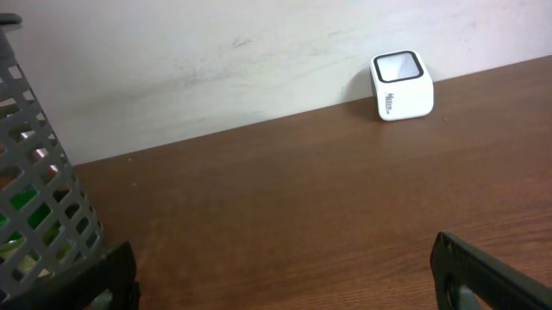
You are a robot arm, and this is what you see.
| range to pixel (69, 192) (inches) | 11.6 |
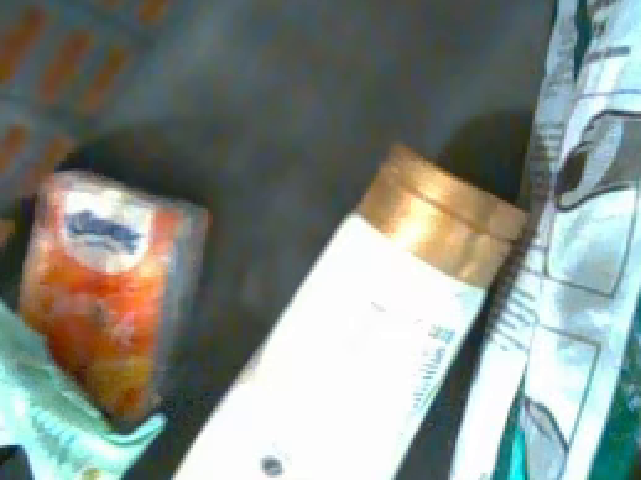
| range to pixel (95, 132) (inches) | 11.3 |
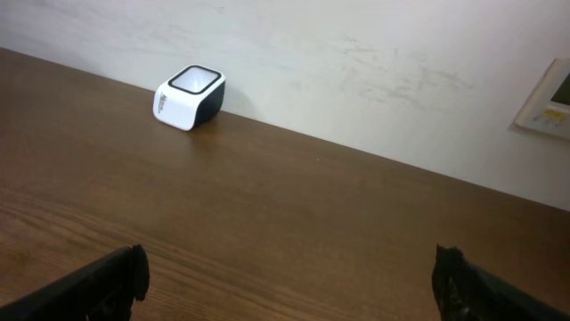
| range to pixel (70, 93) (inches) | 21.7 |
